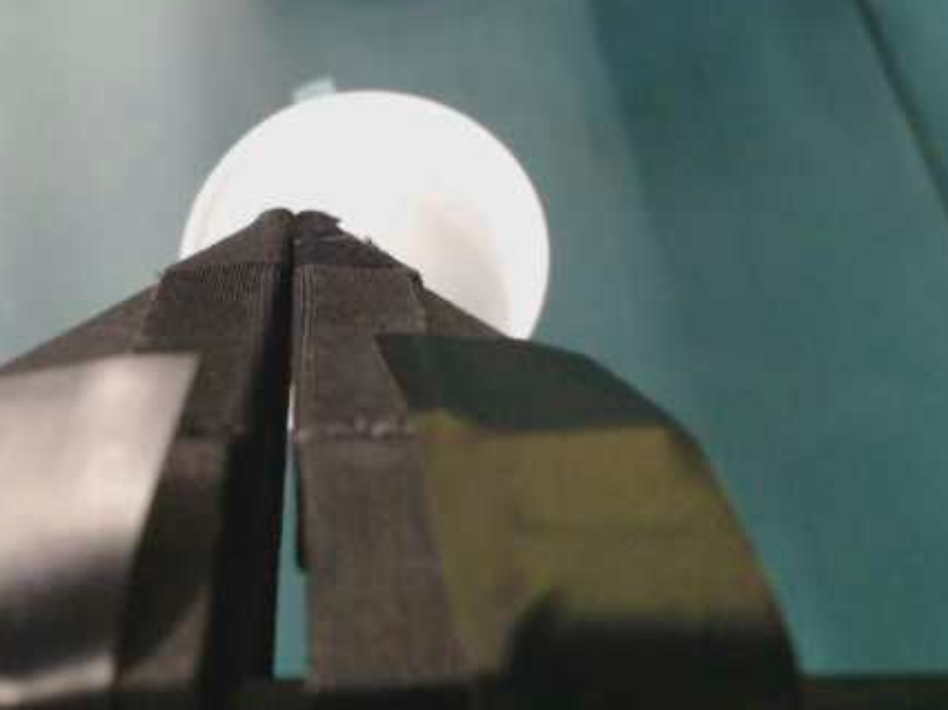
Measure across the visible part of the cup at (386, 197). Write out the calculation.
Real span ≈ 7.4 cm
Edge pixels: (221, 159), (548, 235)
Span in the image = √((548 − 221)² + (235 − 159)²) = 336 px
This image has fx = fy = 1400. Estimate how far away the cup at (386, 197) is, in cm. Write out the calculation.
Depth = focal length × real span / span in the image = 1400 × 7.4 / 336 = 30.8 cm
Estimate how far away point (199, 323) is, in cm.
9.1
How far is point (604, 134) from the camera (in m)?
0.37
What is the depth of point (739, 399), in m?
0.34
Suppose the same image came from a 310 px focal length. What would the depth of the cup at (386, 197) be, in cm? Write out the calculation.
Depth = focal length × real span / span in the image = 310 × 7.4 / 336 = 6.8 cm
